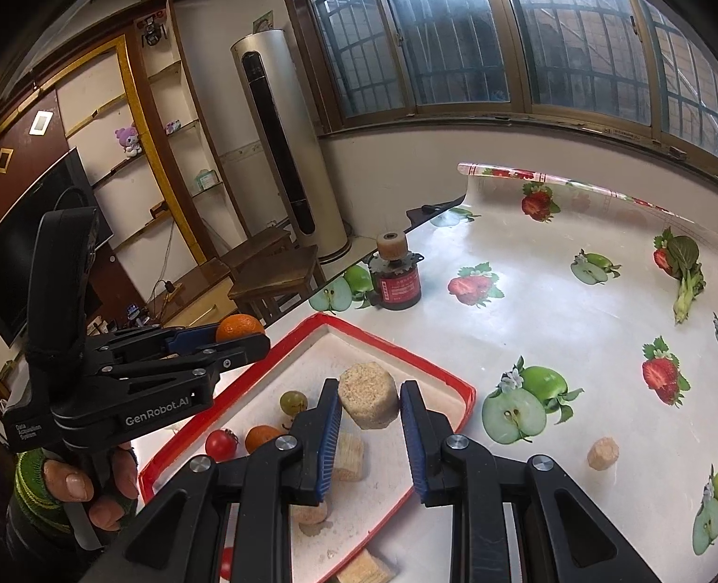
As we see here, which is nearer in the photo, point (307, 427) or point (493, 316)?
point (307, 427)

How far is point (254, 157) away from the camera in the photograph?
6.220 feet

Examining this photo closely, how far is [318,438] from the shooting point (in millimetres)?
77

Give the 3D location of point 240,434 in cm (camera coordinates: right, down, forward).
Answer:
(-12.4, 14.5, 25.3)

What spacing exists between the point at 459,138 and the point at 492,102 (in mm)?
264

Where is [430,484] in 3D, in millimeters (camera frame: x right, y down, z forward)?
(18, 49, 59)

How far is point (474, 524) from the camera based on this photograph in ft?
0.13

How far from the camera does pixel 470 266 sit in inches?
15.27

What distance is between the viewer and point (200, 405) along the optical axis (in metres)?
0.11

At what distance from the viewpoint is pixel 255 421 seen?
0.26 meters

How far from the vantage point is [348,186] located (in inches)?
79.92

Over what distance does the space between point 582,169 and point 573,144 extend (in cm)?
10.6

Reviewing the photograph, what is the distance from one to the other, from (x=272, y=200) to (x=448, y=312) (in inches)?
80.97

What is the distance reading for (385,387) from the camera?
0.359 ft

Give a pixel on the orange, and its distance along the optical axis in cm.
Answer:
(240,326), 18.9 cm

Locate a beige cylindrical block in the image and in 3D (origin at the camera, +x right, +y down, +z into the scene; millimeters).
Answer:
(367,395), at (3, 41, 108)

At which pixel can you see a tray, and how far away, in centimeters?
(386, 469), 19.8 centimeters

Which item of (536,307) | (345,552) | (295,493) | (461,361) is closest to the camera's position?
(295,493)

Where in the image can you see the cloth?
(650, 458)

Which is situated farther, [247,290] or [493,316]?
[247,290]

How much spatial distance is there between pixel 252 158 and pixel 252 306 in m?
1.30
